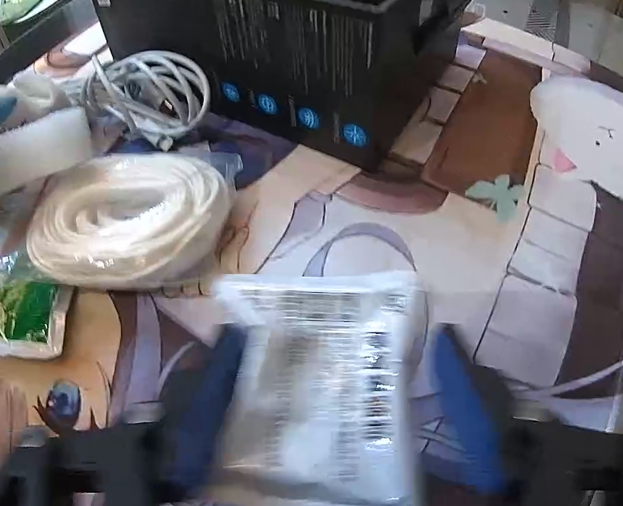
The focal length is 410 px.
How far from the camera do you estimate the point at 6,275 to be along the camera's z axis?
0.421ft

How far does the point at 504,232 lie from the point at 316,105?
0.091 m

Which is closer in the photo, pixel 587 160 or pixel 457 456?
pixel 457 456

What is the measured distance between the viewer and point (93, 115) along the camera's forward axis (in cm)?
18.7

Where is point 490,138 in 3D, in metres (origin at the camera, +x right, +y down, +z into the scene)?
(0.086, -0.055, 0.176)

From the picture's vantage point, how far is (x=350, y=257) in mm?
147

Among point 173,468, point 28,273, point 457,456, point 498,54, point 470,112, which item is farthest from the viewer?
point 498,54

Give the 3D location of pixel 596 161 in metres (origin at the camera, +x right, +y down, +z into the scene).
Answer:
(0.145, -0.046, 0.166)

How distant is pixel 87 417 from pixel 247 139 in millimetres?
138

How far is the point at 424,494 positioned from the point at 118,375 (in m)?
0.108

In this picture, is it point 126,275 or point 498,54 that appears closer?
point 126,275

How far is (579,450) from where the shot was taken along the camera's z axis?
0.193ft

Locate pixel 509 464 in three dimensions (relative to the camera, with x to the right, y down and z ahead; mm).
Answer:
(36, 41, 62)

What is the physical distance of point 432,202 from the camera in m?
0.158

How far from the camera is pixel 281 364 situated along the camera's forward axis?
121 mm

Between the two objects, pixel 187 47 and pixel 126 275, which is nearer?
pixel 126 275

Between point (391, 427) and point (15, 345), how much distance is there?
14.0 cm

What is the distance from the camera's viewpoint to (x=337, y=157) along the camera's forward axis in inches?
6.79

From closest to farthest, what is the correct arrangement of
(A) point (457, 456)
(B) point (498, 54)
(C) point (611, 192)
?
1. (A) point (457, 456)
2. (C) point (611, 192)
3. (B) point (498, 54)

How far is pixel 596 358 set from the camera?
0.117 meters

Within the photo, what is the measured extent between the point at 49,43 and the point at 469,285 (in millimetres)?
405

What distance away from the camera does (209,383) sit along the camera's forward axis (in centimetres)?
8.6

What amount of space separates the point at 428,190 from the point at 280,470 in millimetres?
120
